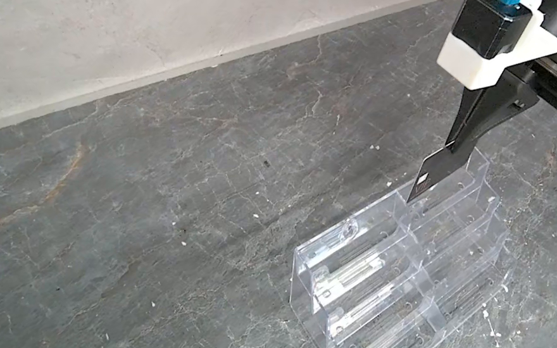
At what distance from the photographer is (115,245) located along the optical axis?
43.1 cm

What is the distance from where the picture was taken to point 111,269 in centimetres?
41.7

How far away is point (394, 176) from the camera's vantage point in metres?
0.48

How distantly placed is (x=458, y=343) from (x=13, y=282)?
15.49 inches

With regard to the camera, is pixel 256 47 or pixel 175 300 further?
pixel 256 47

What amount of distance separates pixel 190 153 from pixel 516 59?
0.35m

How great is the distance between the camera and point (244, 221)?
44.7cm

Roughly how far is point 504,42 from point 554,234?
31.9cm

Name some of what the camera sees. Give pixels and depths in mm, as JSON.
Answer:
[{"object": "black plastic card", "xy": [430, 180], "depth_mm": 353}]

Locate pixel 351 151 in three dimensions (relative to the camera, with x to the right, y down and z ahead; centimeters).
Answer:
(9.1, -2.6, 50.2)

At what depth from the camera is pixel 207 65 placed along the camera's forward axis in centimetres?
58.1

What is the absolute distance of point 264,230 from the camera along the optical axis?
1.446 ft

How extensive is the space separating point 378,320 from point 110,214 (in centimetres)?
27.5

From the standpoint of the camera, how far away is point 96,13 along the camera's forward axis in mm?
505

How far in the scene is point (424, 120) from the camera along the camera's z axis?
0.54 meters

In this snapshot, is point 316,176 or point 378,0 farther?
point 378,0

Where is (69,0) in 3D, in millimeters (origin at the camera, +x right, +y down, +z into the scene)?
(-215, -172, 485)

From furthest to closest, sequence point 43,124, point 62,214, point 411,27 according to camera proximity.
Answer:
point 411,27 > point 43,124 > point 62,214
